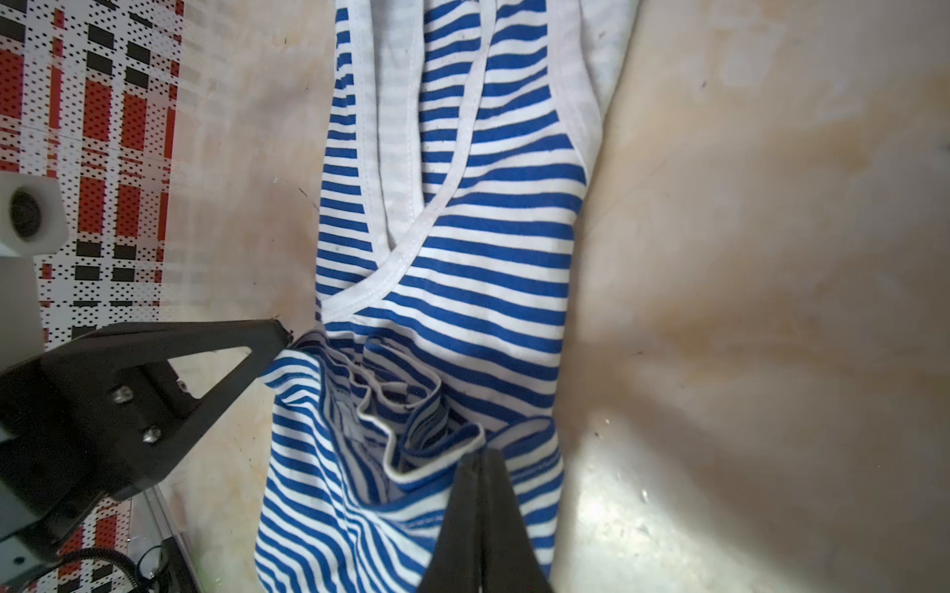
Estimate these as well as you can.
(1) How far do the fingertips need to slide left or right to match up with the striped cloth at (420, 375)? Use millimetres.
Solution: 24 to the left
(2) Still short of the striped cloth at (420, 375) after the jaws advance 27 millimetres straight ahead? Write 1 for yes and 0 for no.
Solution: 1
